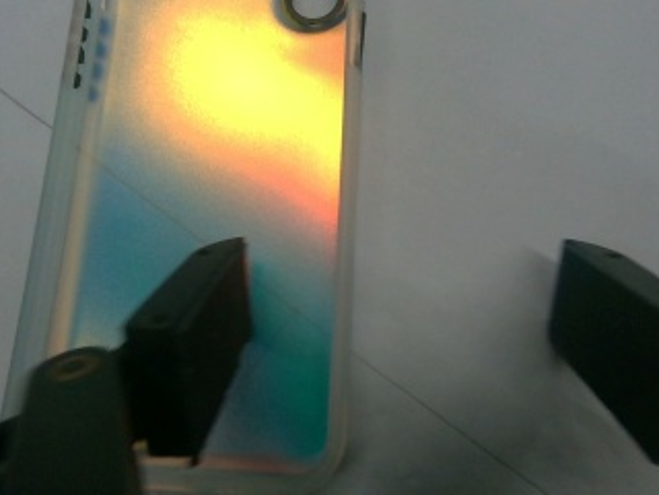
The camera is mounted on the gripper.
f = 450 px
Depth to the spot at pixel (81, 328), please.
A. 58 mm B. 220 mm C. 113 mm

C. 113 mm

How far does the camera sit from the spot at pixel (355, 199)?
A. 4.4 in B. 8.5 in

A. 4.4 in

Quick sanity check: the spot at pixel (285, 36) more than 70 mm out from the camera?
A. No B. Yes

B. Yes

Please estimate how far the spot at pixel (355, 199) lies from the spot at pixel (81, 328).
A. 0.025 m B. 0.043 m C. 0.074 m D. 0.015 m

C. 0.074 m

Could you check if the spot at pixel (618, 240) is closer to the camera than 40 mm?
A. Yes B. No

B. No

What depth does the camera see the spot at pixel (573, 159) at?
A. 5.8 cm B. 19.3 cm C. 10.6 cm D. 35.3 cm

C. 10.6 cm

